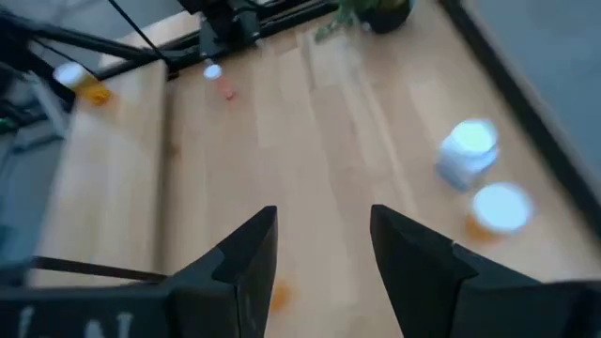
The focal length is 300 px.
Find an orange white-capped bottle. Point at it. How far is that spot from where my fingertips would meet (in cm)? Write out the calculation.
Where the fingertips would meet: at (328, 218), depth ≈ 10.9 cm
Orange white-capped bottle: at (213, 73), depth ≈ 48.8 cm
Ahead = object depth − fingertip depth = 48.8 − 10.9 = 37.9 cm
Right of the fingertips ≈ -14.9 cm
Down from the fingertips ≈ -16.9 cm
Total distance = √(ahead² + right² + down²) = √(37.9² + (-14.9)² + (-16.9)²) = 44.1 cm
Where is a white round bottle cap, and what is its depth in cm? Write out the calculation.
Position in the image: (501, 203)
Opposite edges: (482, 227), (520, 189)
Size in pixels = √((520 − 482)² + (227 − 189)²) = 54 px
Physical size ≈ 5.1 cm
Depth = focal length × physical size / size in pixels = 300 × 5.1 / 54 = 28.3 cm
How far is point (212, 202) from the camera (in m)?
0.455
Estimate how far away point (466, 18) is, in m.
0.451
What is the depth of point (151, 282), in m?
0.391
